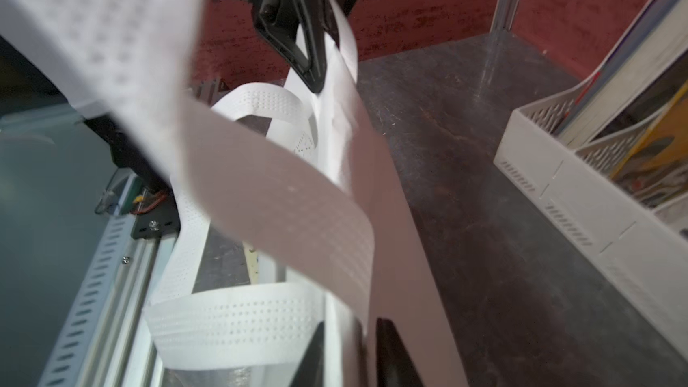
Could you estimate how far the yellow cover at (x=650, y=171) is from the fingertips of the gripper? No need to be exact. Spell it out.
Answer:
thirty-six centimetres
